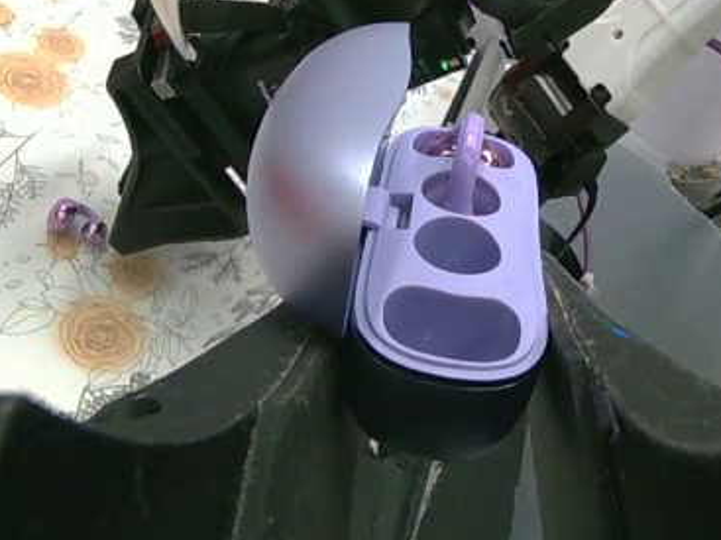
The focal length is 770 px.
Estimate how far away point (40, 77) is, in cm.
45.3
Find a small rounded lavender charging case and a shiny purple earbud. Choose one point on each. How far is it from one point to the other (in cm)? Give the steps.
Small rounded lavender charging case: pixel (399, 238), depth ≈ 11.3 cm
Shiny purple earbud: pixel (67, 209), depth ≈ 40.1 cm
Difference in the image plane ≈ 19.4 cm
Depth difference = 40.1 - 11.3 = 28.8 cm
Total distance = √(difference in the image plane² + depth difference²) = √(19.4² + 28.8²) = 34.7 cm
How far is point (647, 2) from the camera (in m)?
0.48
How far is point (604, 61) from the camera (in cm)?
49.0
